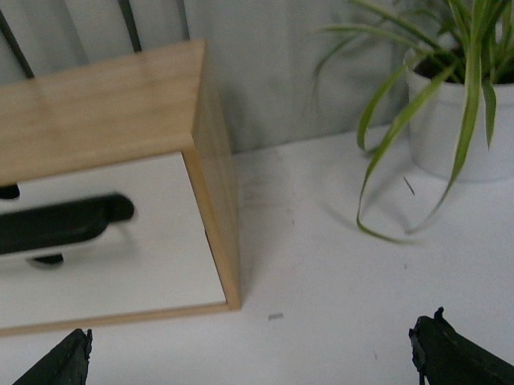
> For alignment with the drawer at [151, 182], would you move the gripper left or right?
The drawer at [151, 182]? left.
> How far in front of the tool tip does the drawer at [151, 182] sit along the gripper's pointing direction, ignoring sideways offset?
21.8 cm or so.
